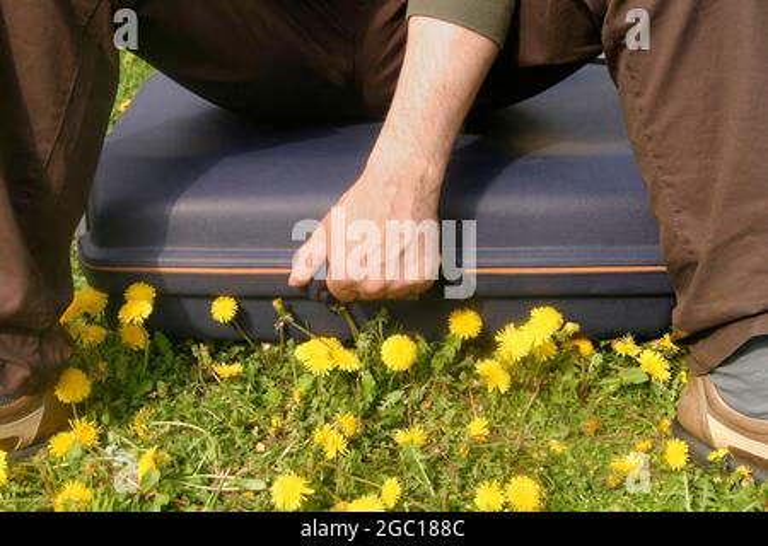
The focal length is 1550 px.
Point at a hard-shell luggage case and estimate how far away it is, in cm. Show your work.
Position in the image: (273, 178)
Edges: (89, 209), (652, 219)
Span in pixels = √((652 - 89)² + (219 - 209)²) = 563 px
Physical span ≈ 50.0 cm
Distance = focal length × physical span / span in pixels = 1550 × 50.0 / 563 = 137.7 cm
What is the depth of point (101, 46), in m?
1.257
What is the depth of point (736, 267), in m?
1.176
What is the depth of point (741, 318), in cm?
119.0
